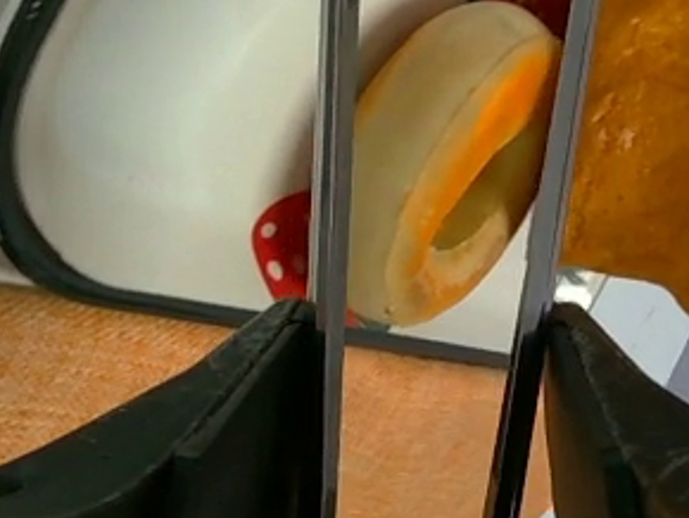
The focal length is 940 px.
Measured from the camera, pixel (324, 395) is 0.141 meters away.
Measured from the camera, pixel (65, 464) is 0.086 meters away.
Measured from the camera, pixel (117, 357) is 0.221 meters away.
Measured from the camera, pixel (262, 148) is 0.239 meters away.
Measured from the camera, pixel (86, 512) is 0.069 meters away.
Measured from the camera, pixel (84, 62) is 0.187 meters away.
